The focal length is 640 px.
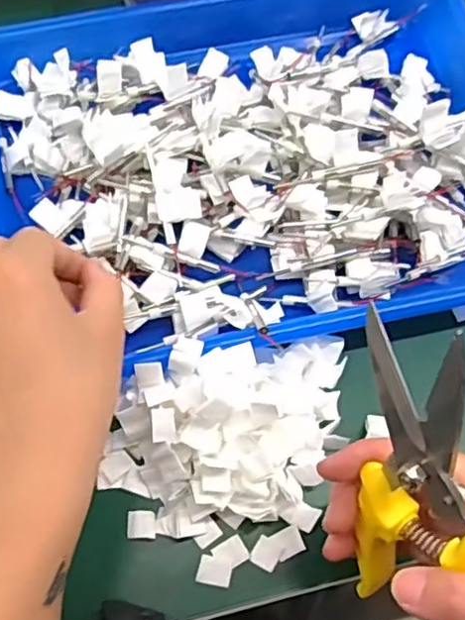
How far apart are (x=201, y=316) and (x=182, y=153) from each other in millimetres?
100

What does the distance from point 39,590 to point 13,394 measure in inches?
2.94

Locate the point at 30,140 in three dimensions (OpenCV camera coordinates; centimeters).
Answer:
(-12.1, -9.8, 39.7)

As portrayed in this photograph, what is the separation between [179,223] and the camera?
0.371m

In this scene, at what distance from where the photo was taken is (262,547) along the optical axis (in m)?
0.312

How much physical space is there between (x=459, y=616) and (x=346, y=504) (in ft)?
0.231

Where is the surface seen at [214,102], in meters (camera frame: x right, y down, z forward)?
(-0.012, -0.121, 0.406)

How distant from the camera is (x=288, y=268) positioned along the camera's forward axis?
36.9 centimetres

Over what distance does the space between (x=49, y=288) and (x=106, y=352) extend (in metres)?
0.036

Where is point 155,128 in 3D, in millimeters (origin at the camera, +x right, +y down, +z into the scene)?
(-46, -103, 391)

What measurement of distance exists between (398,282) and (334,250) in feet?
0.139

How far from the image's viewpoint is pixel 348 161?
0.380m

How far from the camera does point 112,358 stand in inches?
10.85

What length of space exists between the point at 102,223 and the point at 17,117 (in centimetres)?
10.8

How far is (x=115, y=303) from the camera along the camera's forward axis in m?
0.291

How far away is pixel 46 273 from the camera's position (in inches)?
10.26

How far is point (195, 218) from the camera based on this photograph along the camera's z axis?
1.213 ft

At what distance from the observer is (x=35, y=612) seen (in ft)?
0.741
